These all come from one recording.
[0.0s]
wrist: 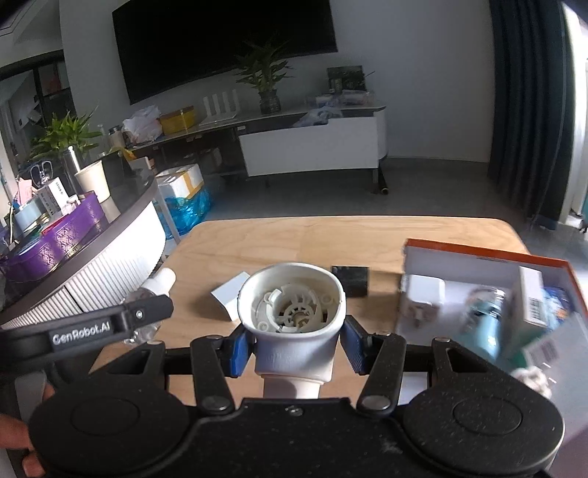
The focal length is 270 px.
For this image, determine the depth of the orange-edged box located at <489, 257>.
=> 25.7 cm
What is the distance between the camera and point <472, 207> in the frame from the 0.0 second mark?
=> 109.8 cm
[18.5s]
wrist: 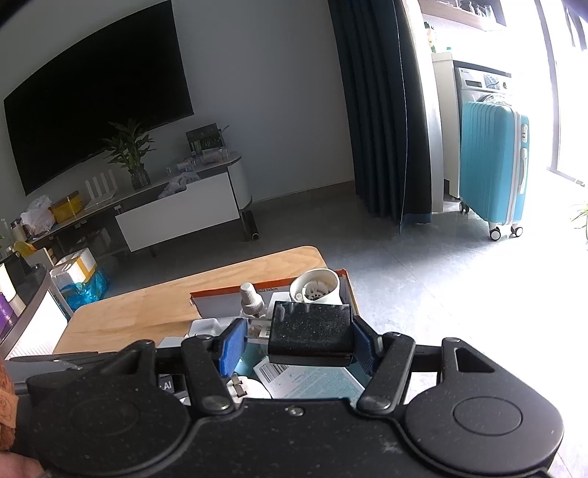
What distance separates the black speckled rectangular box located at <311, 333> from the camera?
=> 12.3 cm
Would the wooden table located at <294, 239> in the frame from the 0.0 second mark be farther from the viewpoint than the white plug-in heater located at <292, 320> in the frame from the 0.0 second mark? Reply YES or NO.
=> YES
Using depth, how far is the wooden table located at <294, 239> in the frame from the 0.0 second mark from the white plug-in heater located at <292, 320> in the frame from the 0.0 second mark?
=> 29.8 cm
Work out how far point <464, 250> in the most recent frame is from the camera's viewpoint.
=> 103.8 cm
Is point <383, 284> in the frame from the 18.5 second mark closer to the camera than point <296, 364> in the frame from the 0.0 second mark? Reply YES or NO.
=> NO
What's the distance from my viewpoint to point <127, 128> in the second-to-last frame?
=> 120.8 cm
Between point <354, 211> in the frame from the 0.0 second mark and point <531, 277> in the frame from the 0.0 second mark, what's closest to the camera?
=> point <531, 277> in the frame from the 0.0 second mark
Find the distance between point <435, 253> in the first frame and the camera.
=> 28.3 cm
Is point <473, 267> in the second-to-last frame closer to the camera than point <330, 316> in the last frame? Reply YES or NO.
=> NO
